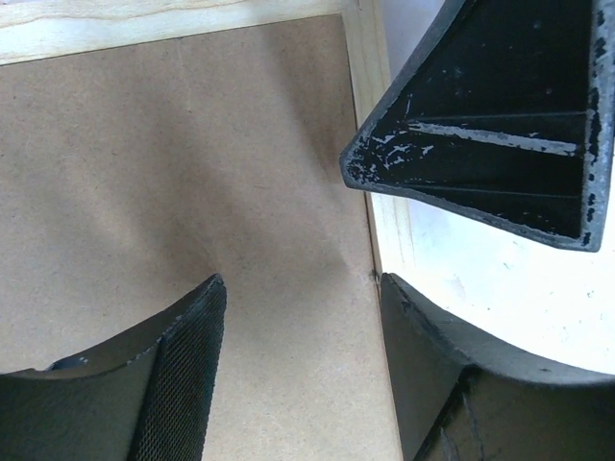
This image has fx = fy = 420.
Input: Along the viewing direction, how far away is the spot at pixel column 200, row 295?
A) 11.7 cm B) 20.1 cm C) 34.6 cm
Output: A) 11.7 cm
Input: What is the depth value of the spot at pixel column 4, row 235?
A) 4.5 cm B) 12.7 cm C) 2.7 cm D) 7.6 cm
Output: B) 12.7 cm
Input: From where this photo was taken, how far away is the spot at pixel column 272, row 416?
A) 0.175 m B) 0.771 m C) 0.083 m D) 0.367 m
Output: A) 0.175 m
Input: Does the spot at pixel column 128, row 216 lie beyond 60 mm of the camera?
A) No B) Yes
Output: B) Yes
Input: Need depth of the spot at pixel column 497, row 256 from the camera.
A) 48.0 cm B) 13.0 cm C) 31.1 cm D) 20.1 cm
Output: D) 20.1 cm
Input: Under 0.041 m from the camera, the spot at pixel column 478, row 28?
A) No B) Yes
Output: A) No
